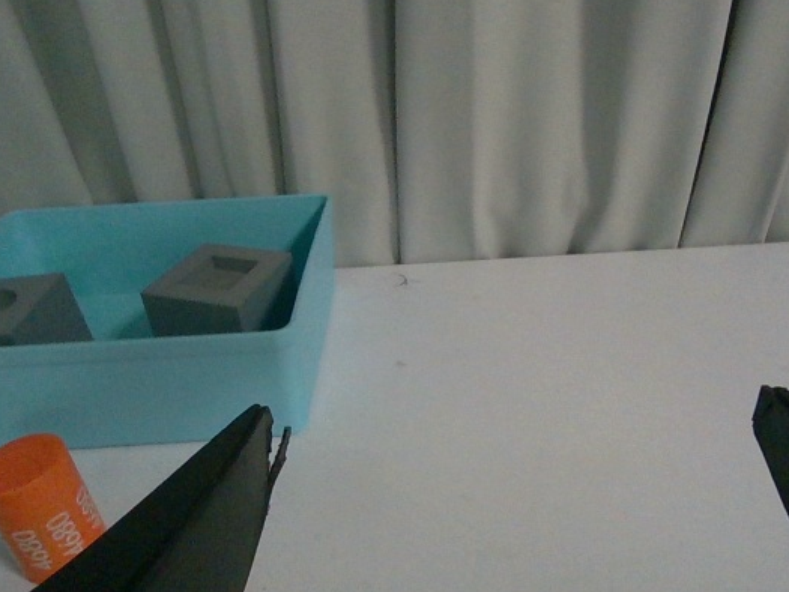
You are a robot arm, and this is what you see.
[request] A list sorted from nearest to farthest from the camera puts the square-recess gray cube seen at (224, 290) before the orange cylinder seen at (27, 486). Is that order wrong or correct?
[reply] wrong
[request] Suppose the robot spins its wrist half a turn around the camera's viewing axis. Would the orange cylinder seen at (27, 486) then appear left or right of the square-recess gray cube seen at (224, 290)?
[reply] right
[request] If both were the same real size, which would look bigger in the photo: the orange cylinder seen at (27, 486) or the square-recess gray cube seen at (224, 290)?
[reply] the orange cylinder
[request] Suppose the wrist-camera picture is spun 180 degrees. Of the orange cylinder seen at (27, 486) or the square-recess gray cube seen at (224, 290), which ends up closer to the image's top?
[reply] the orange cylinder
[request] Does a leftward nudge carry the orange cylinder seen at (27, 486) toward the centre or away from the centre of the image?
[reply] away from the centre
